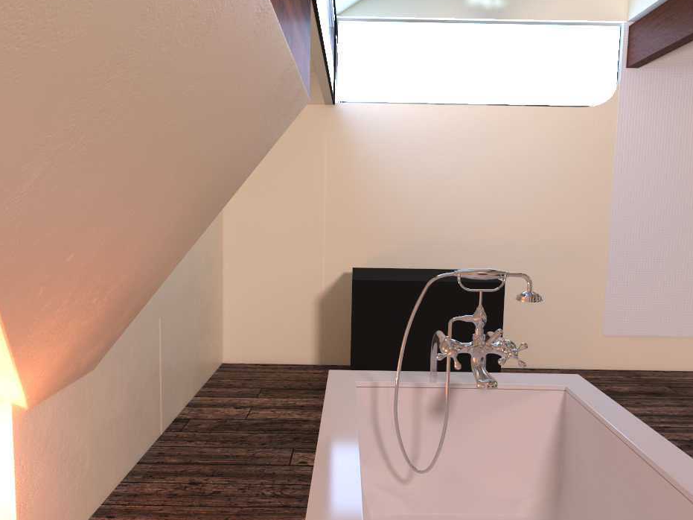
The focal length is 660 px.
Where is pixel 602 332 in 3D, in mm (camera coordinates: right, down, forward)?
(1910, 541, 4882)

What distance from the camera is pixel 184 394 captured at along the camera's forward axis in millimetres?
3825

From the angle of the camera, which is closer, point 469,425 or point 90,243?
point 90,243

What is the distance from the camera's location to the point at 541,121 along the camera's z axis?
4.76 metres

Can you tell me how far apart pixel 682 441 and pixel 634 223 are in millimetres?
1890

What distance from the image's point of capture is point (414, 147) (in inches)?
188

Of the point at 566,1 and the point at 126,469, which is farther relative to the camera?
the point at 566,1

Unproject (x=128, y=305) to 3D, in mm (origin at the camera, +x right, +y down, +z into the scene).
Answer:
(-713, 150, 2164)

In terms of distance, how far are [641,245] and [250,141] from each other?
3740 mm

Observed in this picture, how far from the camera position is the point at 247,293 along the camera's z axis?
4.88 m

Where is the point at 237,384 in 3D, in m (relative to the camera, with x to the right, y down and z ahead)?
(-0.72, 0.82, 4.35)

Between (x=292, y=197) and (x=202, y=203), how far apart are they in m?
2.80

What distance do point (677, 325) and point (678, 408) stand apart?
1101 millimetres

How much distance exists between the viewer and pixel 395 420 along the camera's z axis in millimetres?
1827

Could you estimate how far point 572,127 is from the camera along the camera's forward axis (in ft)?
15.6

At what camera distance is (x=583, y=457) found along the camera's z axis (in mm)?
1779

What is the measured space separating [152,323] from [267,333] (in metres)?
1.77

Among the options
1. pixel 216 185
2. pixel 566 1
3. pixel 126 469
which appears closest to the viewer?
pixel 216 185

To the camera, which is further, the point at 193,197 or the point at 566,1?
the point at 566,1

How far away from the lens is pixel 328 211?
15.8 ft

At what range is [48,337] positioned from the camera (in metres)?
1.58

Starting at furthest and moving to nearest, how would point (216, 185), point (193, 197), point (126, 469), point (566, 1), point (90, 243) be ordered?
point (566, 1)
point (126, 469)
point (216, 185)
point (193, 197)
point (90, 243)

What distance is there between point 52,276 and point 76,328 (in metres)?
0.52
